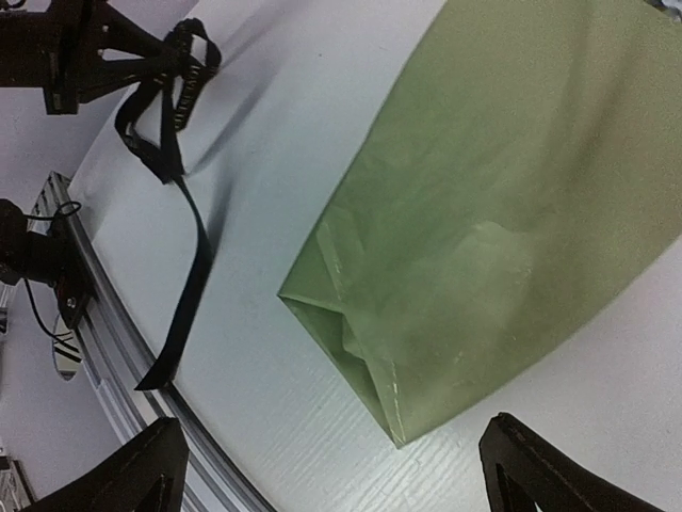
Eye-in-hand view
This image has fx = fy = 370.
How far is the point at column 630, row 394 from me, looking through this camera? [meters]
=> Close to 0.160 meters.
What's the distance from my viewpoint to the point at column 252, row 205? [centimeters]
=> It's 30.7 centimeters away.
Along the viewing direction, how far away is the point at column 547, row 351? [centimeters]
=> Around 17.3 centimeters.
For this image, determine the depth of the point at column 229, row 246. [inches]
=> About 12.1 inches from the camera.
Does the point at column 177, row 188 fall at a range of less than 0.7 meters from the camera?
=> Yes.
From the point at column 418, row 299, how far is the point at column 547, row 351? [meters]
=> Around 0.080 meters, point to point.
